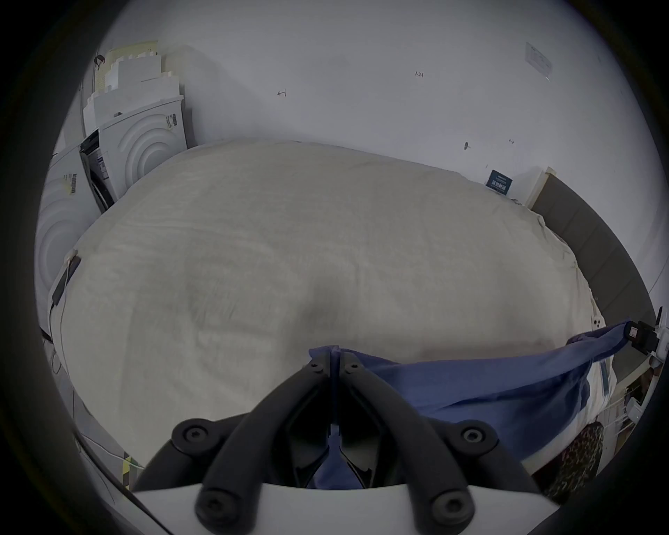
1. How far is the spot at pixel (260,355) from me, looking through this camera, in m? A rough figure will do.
0.21 metres.
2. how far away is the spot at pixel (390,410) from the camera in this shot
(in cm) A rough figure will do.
Close to 6 centimetres.
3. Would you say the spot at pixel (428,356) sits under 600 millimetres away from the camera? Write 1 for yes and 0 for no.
1
